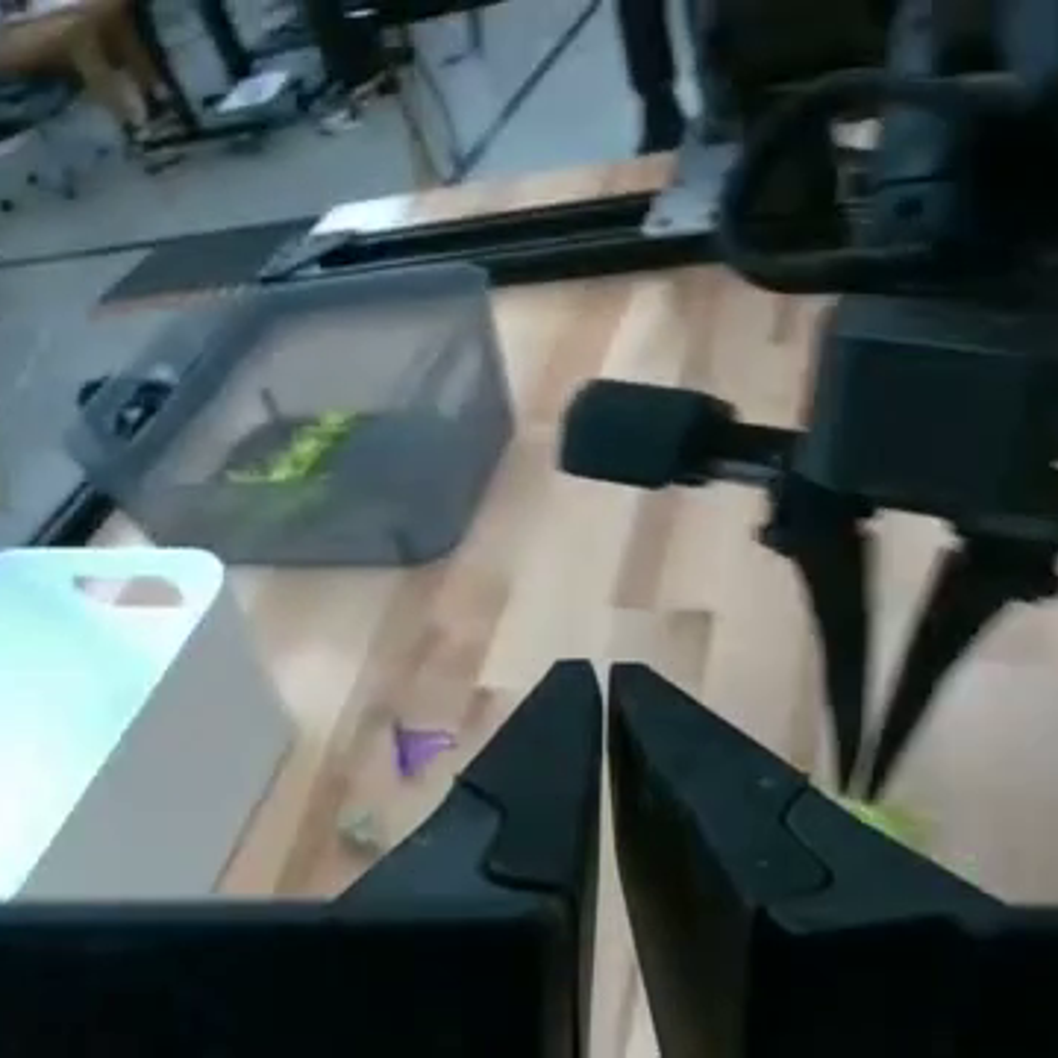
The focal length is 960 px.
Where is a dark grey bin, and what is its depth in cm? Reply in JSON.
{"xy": [368, 351], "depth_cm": 56.2}
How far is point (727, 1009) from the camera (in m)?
0.065
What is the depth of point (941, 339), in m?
0.177
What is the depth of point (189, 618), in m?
0.323
